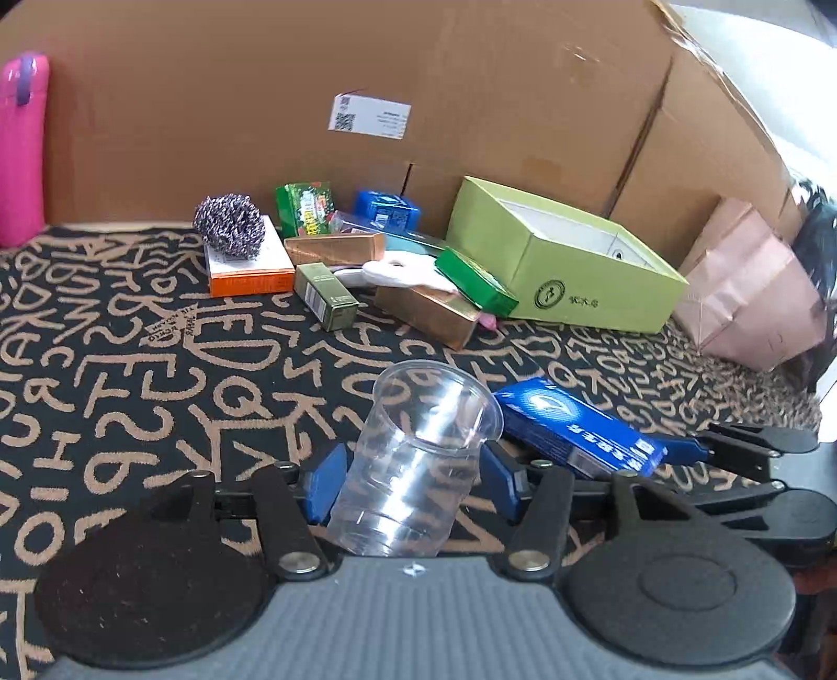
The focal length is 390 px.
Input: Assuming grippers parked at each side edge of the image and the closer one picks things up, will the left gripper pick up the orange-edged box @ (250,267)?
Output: Yes.
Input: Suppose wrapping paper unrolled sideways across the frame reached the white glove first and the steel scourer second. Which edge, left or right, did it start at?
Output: Right.
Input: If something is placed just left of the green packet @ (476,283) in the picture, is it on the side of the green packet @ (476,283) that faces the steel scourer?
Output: Yes.
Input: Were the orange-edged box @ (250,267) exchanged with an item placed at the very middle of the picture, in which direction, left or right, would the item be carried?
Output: Left.
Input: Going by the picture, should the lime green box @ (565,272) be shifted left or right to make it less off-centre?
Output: Left.
